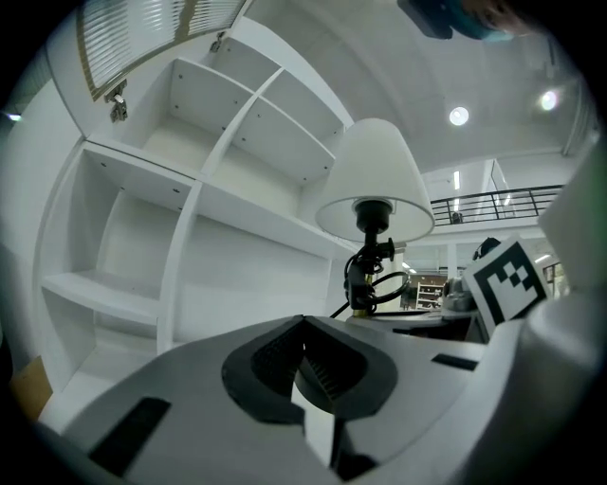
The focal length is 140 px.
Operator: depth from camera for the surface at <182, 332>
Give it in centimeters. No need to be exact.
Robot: approximately 33 cm
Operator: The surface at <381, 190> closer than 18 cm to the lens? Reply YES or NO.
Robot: YES
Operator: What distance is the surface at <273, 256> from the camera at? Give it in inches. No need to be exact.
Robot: approximately 23 in
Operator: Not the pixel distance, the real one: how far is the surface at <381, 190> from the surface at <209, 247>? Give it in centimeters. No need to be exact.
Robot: approximately 49 cm
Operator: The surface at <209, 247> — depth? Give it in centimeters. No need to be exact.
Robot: approximately 42 cm
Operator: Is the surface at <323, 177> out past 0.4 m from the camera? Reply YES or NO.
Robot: YES
